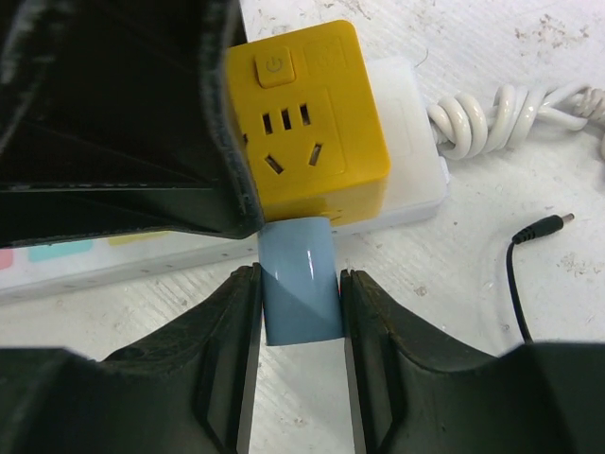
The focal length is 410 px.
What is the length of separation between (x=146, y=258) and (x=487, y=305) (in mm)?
167

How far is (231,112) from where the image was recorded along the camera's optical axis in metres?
0.076

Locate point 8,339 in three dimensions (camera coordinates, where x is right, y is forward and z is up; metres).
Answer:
(-0.163, 0.228, -0.062)

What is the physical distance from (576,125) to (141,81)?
21.7 centimetres

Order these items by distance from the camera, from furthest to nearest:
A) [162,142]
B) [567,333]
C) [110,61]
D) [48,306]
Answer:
[48,306], [567,333], [162,142], [110,61]

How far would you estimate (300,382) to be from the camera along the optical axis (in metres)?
0.204

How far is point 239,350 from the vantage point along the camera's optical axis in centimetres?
10.4

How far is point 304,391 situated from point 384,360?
0.139 meters

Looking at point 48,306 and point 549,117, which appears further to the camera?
point 48,306

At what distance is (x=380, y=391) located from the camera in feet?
0.268

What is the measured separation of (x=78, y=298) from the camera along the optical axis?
228 mm

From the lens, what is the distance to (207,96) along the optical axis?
0.214ft

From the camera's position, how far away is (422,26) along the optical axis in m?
0.232

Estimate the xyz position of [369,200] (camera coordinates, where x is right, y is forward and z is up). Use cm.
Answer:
(2.3, 14.1, 0.9)

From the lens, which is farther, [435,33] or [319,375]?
[435,33]

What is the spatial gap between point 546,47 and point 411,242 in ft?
0.434

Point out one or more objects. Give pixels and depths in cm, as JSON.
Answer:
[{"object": "blue plug", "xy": [295, 248], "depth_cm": 13.6}]

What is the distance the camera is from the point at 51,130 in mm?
75
